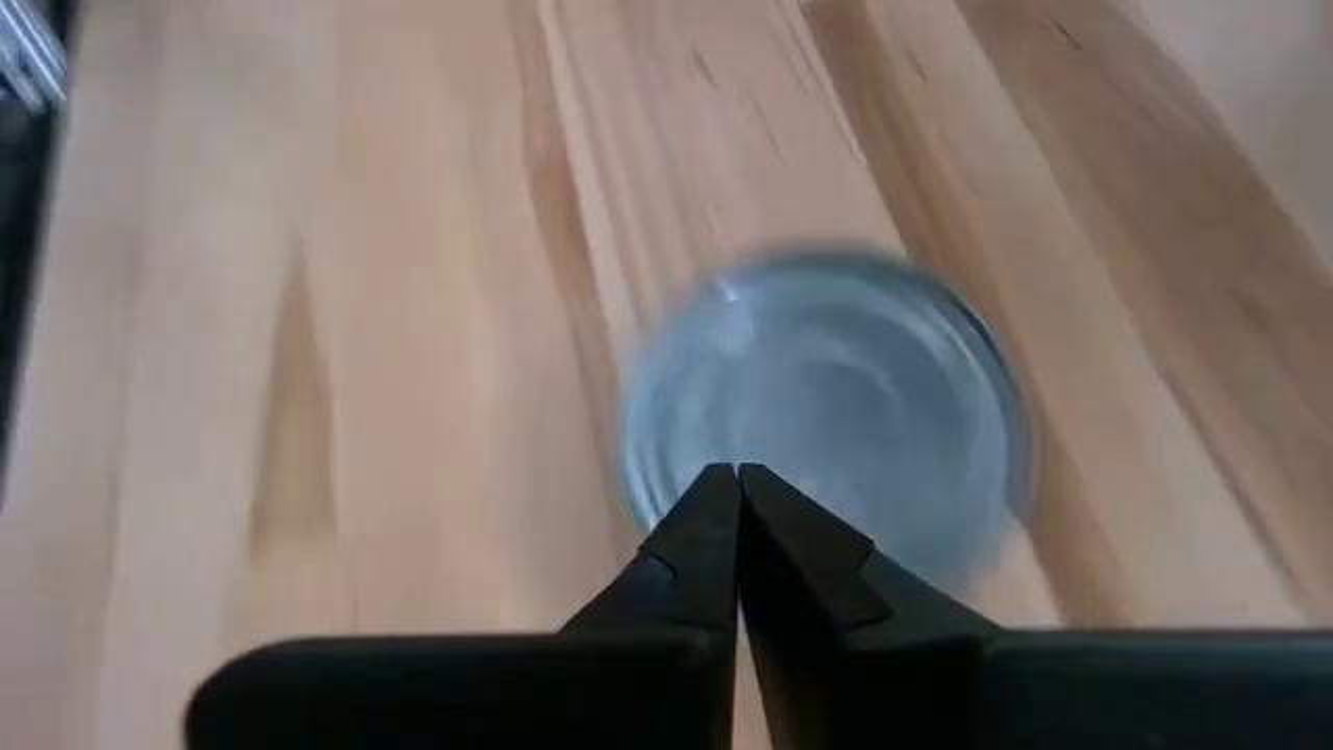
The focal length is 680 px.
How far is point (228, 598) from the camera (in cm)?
19.7
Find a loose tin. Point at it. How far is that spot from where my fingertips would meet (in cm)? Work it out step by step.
Where the fingertips would meet: at (744, 492), depth ≈ 10.9 cm
Loose tin: at (827, 407), depth ≈ 17.3 cm
Forward = object depth - fingertip depth = 17.3 - 10.9 = 6.4 cm
Right of the fingertips ≈ 2.7 cm
Down from the fingertips ≈ -1.1 cm
Straight-line distance = sqrt(forward^2 + right^2 + down^2) = sqrt(6.4^2 + 2.7^2 + (-1.1)^2) = 7.0 cm
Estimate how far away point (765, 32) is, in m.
0.224
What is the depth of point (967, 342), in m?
0.171
